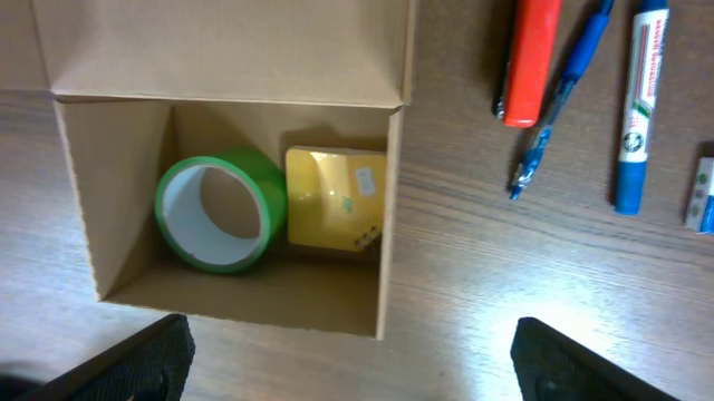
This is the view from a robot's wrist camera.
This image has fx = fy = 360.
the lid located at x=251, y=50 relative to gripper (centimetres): 5.1 left, 6.4 up, 11.8 forward
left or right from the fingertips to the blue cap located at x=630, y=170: right
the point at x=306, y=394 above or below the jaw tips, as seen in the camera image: below
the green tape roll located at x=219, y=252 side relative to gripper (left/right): left
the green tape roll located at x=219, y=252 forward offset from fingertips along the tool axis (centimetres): 17.6
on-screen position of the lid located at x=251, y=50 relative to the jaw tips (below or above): above
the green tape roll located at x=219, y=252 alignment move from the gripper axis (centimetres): 11.0 left, 8.9 down
